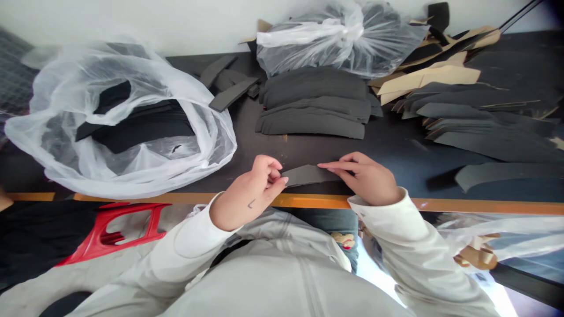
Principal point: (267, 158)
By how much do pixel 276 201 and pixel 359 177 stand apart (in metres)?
0.15

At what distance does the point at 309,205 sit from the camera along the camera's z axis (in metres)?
0.27

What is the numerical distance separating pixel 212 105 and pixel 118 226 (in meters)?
1.50

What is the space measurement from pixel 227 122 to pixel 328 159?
0.25 metres

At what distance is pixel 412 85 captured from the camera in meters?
0.30

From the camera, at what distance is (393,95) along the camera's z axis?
32.1 centimetres

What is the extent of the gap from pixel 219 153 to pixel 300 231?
0.958 ft

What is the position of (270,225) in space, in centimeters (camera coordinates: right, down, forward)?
(0.6, 19.9, 31.6)

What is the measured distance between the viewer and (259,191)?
0.18 m

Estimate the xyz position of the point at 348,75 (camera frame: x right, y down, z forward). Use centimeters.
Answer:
(16.5, -22.6, 28.9)

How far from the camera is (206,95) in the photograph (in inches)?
12.77

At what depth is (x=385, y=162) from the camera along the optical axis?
28.7 cm

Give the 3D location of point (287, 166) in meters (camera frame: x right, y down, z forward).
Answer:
(0.042, 0.022, 0.299)

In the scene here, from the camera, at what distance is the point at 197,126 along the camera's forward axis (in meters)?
0.30

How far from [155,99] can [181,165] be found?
0.20m

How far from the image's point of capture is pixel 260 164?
0.639 feet

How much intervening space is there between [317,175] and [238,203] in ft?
0.57

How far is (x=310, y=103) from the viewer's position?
28.9 centimetres
